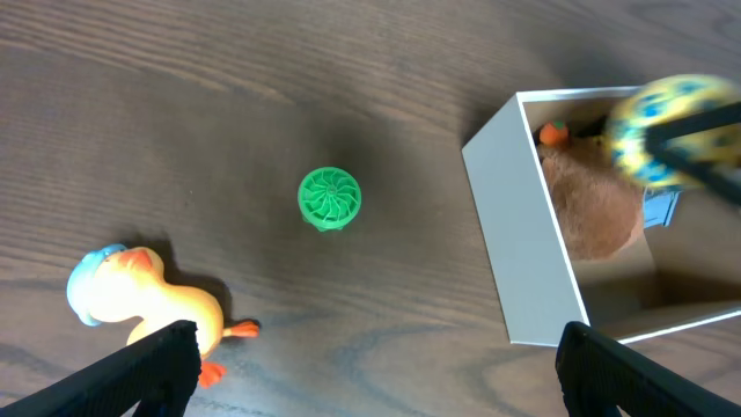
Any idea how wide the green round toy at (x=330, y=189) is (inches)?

Somewhere near 2.0 in.

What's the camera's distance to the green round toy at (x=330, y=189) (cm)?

Somewhere near 30.4 cm.

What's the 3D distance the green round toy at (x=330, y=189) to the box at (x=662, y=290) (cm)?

Straight line: 34.6 cm.

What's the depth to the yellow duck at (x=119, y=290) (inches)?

Depth: 9.5 in.

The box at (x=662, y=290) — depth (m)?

It's roughly 0.373 m from the lens.

